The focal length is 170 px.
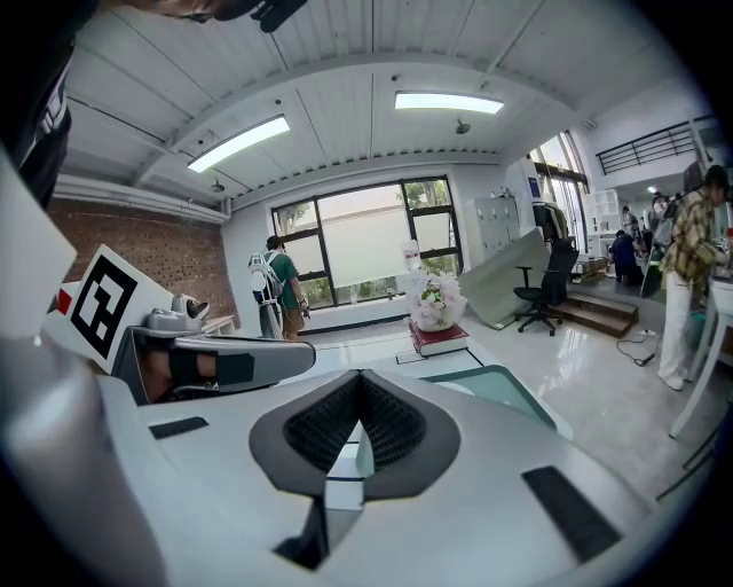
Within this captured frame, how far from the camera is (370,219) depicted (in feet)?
10.288

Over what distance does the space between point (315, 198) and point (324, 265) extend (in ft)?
4.354

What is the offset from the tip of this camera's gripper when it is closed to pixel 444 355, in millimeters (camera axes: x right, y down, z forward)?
(250, 157, 372)

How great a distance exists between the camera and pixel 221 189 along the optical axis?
1.762 metres

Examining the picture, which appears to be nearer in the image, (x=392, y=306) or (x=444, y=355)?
(x=444, y=355)

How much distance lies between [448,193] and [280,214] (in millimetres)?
3402

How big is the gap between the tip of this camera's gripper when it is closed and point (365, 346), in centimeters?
58.1

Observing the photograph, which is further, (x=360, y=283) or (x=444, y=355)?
(x=360, y=283)

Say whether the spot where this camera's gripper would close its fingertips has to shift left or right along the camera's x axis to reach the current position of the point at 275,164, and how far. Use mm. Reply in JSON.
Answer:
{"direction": "left", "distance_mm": 1408}

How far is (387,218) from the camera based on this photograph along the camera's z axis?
311.7 cm

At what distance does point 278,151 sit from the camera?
1.927 m

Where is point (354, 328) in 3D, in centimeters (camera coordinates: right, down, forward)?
(-19.6, 74.4, 305.2)

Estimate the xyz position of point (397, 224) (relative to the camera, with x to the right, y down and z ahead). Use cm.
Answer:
(61.8, -119.4, 312.3)

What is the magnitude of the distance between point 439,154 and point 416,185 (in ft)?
2.373

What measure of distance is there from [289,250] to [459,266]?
342.7cm

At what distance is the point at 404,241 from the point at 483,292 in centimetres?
166.0

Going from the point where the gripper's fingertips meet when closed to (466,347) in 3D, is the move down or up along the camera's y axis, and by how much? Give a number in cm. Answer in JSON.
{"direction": "down", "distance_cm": 14.0}

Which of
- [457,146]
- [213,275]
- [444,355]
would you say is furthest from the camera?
[213,275]

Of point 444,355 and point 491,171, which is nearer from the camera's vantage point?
point 444,355

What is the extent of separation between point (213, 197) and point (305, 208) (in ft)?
6.129

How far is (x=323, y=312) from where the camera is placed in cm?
305.9

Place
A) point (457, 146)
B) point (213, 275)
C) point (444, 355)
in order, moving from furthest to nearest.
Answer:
1. point (213, 275)
2. point (457, 146)
3. point (444, 355)

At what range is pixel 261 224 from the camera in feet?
9.650

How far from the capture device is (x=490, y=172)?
261.3 cm

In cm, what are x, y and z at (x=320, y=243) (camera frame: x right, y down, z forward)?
(-87.4, -84.3, 322.1)

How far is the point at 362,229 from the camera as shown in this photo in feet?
10.386

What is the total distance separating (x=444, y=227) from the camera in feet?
10.171
